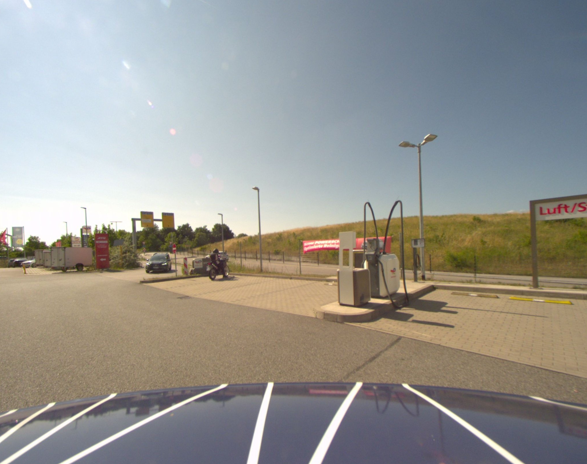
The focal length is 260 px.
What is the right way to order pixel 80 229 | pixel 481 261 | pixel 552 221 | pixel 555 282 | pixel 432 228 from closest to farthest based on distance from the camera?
pixel 552 221, pixel 555 282, pixel 481 261, pixel 432 228, pixel 80 229

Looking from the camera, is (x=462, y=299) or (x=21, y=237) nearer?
(x=462, y=299)

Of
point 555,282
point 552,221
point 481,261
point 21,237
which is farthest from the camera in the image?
point 21,237

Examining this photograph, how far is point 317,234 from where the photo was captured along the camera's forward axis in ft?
161

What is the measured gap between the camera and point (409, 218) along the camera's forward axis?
54.1 metres

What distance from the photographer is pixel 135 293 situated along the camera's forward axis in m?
10.5

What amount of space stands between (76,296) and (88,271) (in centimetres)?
1655

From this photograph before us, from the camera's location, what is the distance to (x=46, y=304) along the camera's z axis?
854 cm

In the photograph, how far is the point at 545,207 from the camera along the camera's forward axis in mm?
7405

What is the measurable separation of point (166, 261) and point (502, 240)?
34.5 metres

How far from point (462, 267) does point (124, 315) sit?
26418mm

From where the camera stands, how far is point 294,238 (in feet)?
160

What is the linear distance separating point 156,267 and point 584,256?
36.0 meters

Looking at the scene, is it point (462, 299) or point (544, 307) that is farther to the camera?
point (462, 299)

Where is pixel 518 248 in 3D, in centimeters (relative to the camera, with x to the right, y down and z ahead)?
(2005, 156, 2556)

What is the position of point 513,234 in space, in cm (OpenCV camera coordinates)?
(2458, 47, 3215)

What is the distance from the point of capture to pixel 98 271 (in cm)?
2190

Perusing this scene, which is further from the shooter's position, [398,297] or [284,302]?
[284,302]

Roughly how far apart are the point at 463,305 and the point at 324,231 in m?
43.7

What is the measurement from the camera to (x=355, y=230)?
4626 centimetres

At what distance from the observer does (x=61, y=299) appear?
9414 mm

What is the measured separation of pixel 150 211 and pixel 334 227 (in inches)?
1390

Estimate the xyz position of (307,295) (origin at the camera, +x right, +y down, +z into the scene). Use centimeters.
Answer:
(46, 230, 939)
